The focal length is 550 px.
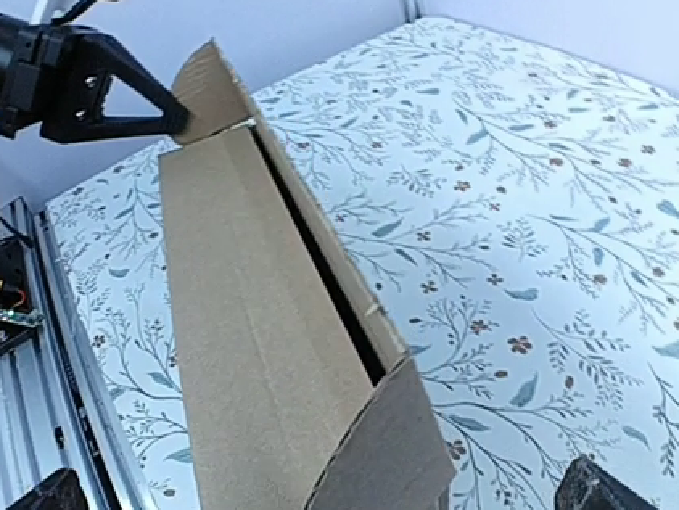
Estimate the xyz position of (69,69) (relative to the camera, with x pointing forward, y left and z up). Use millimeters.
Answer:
(272, 152, 103)

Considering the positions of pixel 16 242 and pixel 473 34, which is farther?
pixel 473 34

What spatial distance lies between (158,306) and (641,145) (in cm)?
51.9

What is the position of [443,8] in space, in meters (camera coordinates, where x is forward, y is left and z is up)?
(0.867, -0.182, 0.420)

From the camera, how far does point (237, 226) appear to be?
0.24m

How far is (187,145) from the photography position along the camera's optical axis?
1.030ft

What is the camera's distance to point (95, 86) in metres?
0.29

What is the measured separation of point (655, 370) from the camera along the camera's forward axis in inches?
13.43

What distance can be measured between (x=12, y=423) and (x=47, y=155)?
43.1 cm

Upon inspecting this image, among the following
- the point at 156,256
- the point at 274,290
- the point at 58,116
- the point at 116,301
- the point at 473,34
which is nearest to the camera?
the point at 274,290

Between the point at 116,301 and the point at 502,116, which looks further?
the point at 502,116

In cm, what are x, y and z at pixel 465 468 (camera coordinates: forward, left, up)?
(32.7, -8.1, -13.7)

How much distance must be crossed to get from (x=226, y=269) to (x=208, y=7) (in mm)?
641

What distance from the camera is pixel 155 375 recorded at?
0.43 meters

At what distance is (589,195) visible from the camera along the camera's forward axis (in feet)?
1.59

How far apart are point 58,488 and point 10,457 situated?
1.281 ft

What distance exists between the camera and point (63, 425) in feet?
1.32

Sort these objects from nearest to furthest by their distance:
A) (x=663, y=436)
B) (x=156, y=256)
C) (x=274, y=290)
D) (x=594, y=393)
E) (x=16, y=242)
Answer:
(x=274, y=290) → (x=663, y=436) → (x=594, y=393) → (x=156, y=256) → (x=16, y=242)

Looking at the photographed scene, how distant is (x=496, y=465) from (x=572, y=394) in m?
0.07

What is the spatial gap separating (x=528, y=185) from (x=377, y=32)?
0.53m

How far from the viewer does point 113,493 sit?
35.8 cm

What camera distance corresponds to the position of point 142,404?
1.345ft
